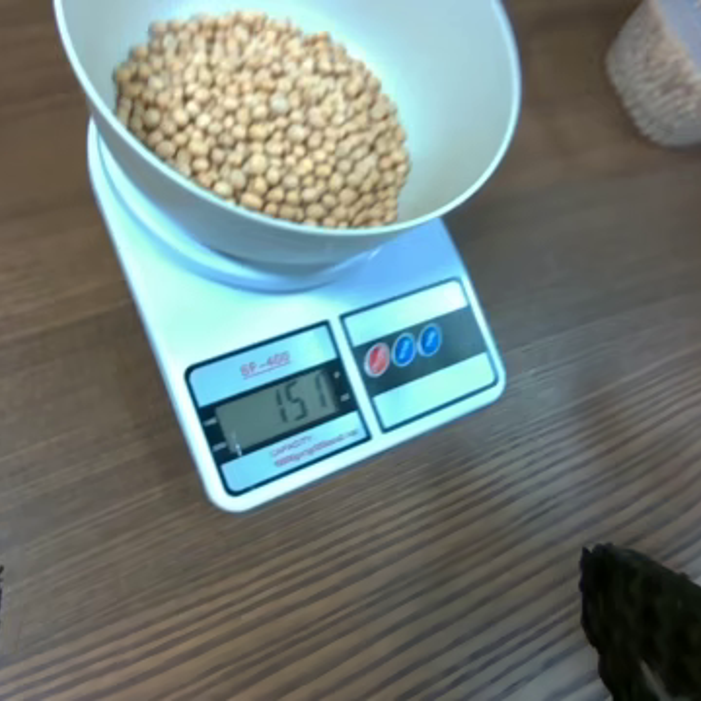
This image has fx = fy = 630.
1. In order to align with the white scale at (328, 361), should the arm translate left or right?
Right for the white scale at (328, 361).
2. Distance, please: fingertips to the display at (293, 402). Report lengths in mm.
172 mm from the fingertips.
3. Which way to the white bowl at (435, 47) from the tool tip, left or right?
I'd say right.
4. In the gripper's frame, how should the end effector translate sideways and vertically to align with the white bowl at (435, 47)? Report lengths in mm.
The gripper should go 57 mm right and 71 mm up.
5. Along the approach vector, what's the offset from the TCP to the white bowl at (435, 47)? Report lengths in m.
0.232 m forward.
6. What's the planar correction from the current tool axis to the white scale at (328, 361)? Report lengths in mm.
Go 10 mm right and 52 mm down.
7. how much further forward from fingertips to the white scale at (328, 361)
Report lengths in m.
Looks like 0.174 m.
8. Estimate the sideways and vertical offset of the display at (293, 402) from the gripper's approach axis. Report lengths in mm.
The in-plane displacement from the gripper axis to the display at (293, 402) amounts to 5 mm left and 64 mm down.
